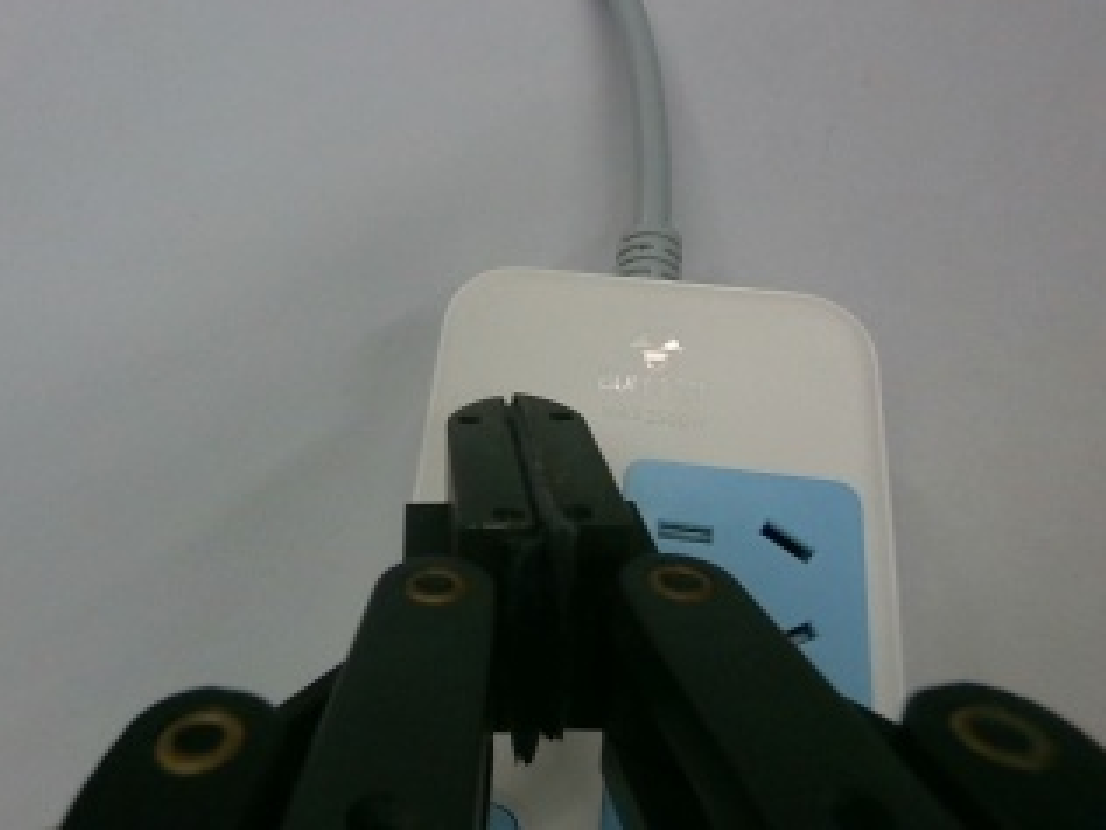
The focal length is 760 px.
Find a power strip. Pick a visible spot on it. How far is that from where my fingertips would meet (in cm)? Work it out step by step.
Where the fingertips would meet: at (513, 460), depth ≈ 11.4 cm
Power strip: at (719, 379), depth ≈ 12.1 cm
Forward = object depth - fingertip depth = 12.1 - 11.4 = 0.7 cm
Right of the fingertips ≈ 3.4 cm
Down from the fingertips ≈ -1.2 cm
Distance = sqrt(forward^2 + right^2 + down^2) = sqrt(0.7^2 + 3.4^2 + (-1.2)^2) = 3.7 cm
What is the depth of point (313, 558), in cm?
14.3
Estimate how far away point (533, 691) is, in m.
0.08
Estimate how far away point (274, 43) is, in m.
0.20
